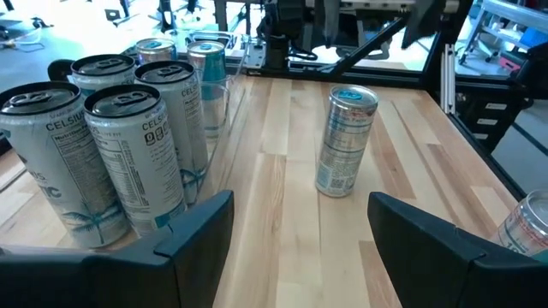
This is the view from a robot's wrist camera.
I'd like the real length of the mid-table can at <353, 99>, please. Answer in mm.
140 mm
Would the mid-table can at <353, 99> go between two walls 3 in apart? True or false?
True
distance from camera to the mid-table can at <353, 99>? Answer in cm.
29.6 cm
